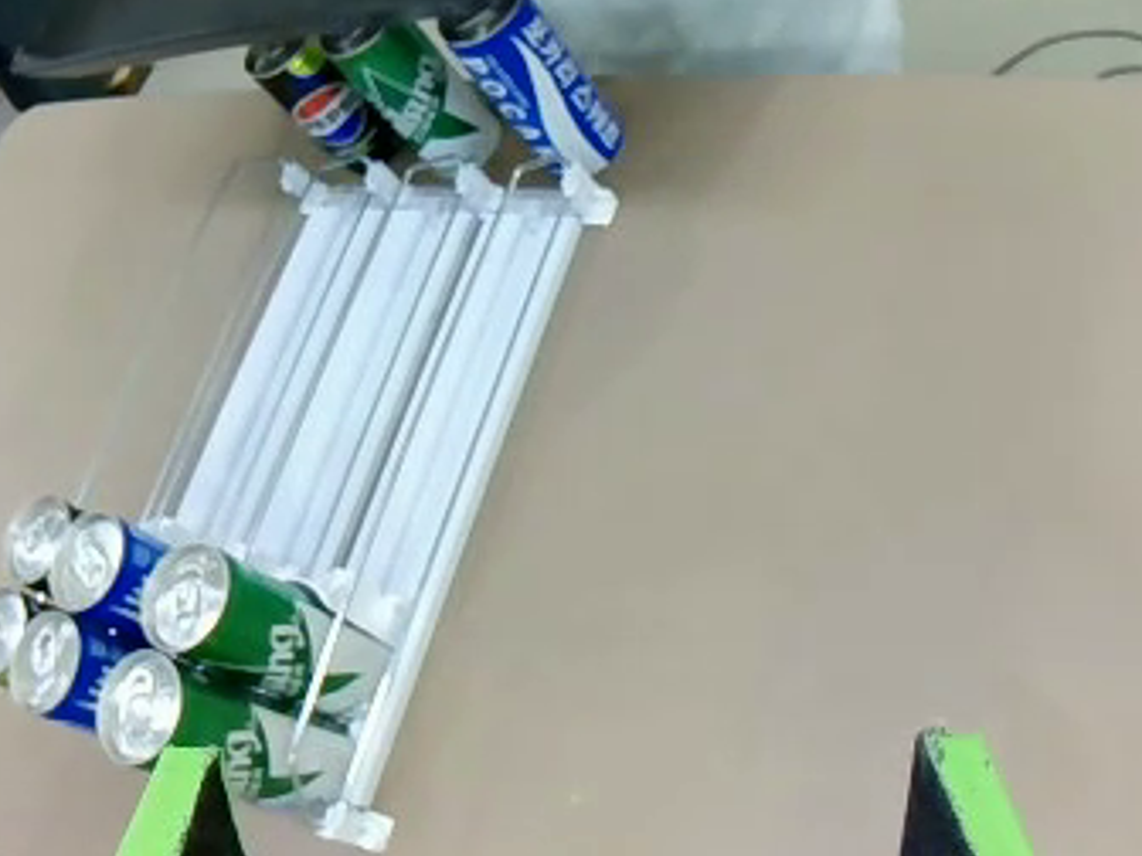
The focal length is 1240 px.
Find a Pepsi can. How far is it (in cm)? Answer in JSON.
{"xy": [293, 73], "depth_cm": 72.4}
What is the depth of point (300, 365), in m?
0.752
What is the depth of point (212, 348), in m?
0.805
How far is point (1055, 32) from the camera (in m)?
1.718
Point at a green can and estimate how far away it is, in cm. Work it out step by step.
Position in the image: (246, 626)
Opposite edges: (238, 683), (287, 585)
Span in pixels = √((287 - 238)² + (683 - 585)²) = 110 px
Actual span ≈ 5.0 cm
Distance = focal length × actual span / span in pixels = 1240 × 5.0 / 110 = 56.4 cm
